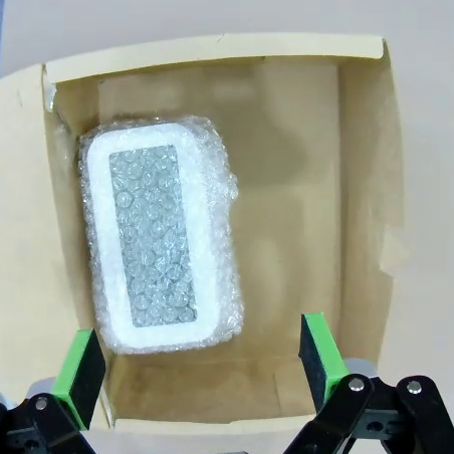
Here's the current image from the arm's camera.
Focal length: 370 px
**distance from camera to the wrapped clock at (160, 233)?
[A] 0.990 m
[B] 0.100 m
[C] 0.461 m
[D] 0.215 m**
D

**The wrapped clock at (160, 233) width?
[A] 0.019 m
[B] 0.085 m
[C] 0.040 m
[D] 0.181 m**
B

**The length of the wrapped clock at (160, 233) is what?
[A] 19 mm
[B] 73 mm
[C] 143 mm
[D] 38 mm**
C

